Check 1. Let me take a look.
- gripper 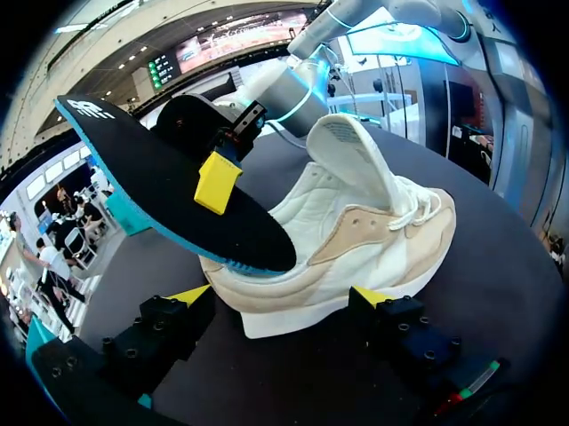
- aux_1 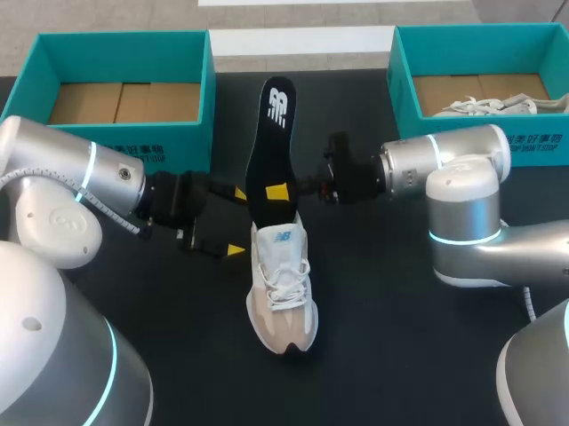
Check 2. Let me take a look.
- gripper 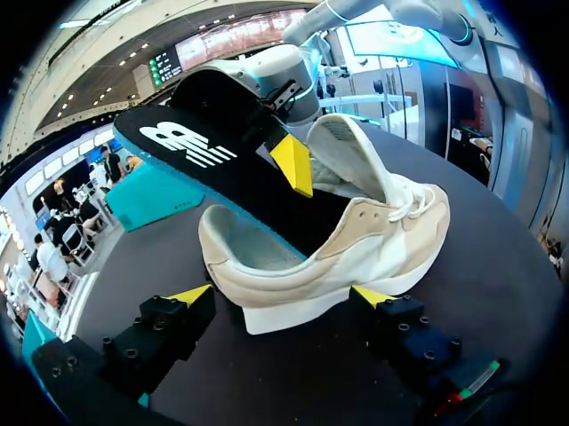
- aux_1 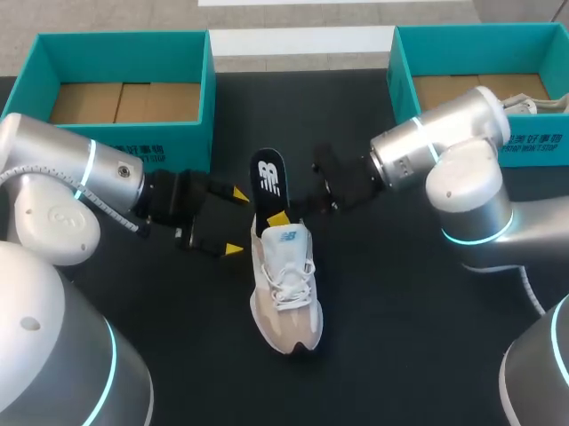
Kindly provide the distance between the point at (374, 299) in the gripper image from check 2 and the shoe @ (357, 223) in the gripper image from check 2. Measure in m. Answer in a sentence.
The real-world distance between the point at (374, 299) in the gripper image from check 2 and the shoe @ (357, 223) in the gripper image from check 2 is approximately 0.047 metres.
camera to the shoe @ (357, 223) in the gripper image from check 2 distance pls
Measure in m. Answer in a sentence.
The shoe @ (357, 223) in the gripper image from check 2 sits 0.109 metres from the camera.
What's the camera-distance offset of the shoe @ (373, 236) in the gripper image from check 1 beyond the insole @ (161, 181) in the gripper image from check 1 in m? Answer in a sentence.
The difference in camera distance, the shoe @ (373, 236) in the gripper image from check 1 minus the insole @ (161, 181) in the gripper image from check 1, is 0.022 metres.
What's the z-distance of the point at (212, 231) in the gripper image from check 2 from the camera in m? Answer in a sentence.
Measured from the camera, the point at (212, 231) in the gripper image from check 2 is 0.126 metres away.
